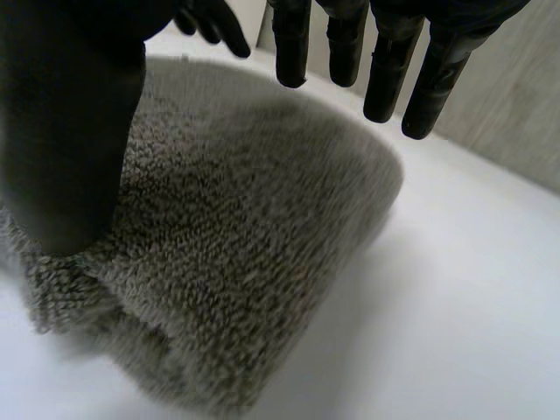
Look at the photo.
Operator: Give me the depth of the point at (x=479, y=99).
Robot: I'd say 56 centimeters.
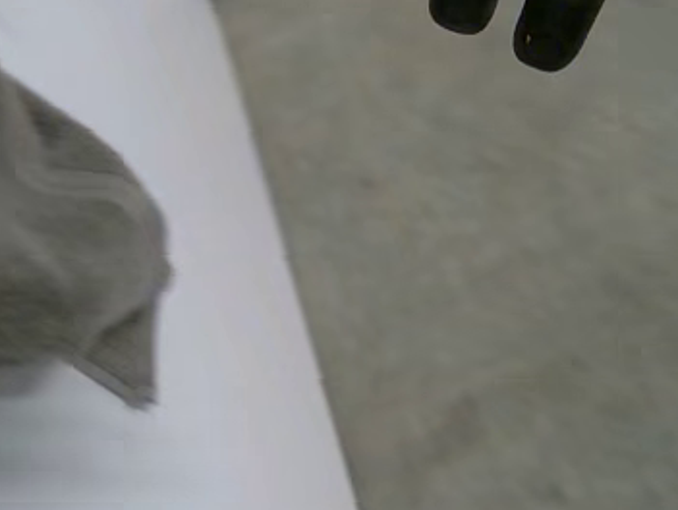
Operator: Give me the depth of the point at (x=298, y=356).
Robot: I'd say 67 centimeters.
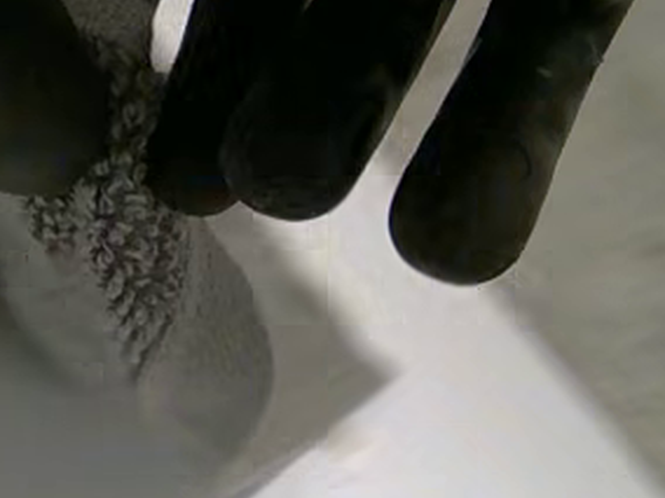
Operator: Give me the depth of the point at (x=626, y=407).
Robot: I'd say 69 centimeters.
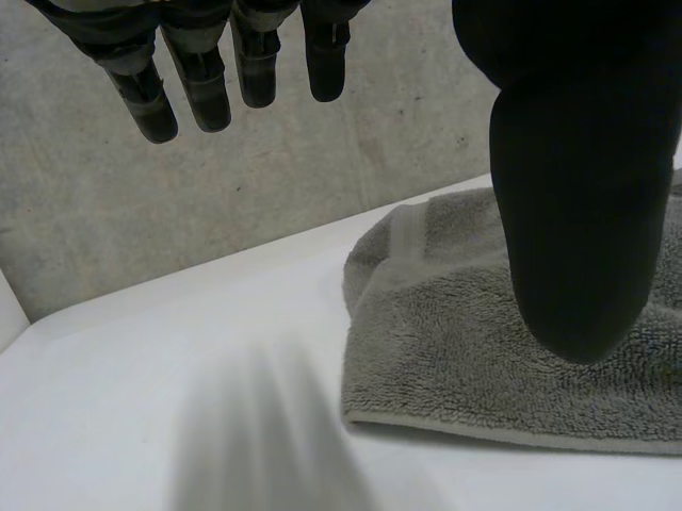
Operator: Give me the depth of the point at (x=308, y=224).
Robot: I'd say 73 centimeters.
